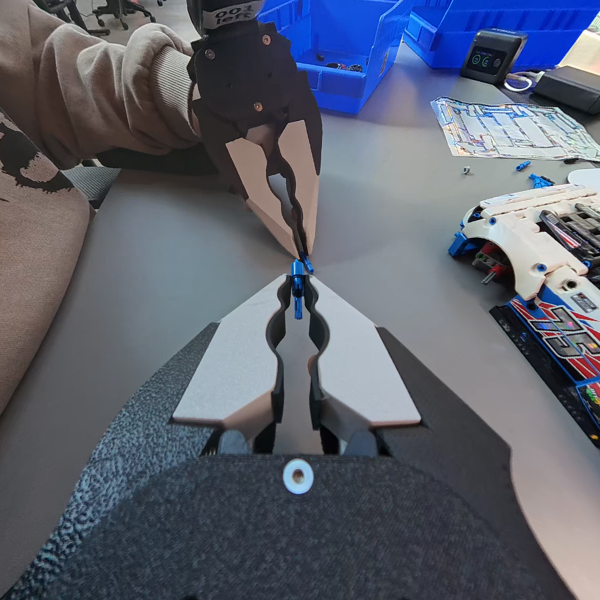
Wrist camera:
**Tell me the distance from the viewpoint to the printed paper sheet near column 513, row 130.**
35.9 cm

**Which of the grey tabletop near column 162, row 259 and the spot at pixel column 252, row 103 is at the greater distance from the camera?**
the grey tabletop near column 162, row 259

**Need depth of the spot at pixel column 61, row 395 from the camera.**
16.3 cm

**please estimate depth for the spot at pixel column 279, row 349**
18.1 cm

**What is the distance between the camera and the spot at pixel column 82, row 275?**
21.6 cm

**I need to know: is the spot at pixel column 463, row 384 nearer the camera than the spot at pixel column 422, row 11 is?**
yes

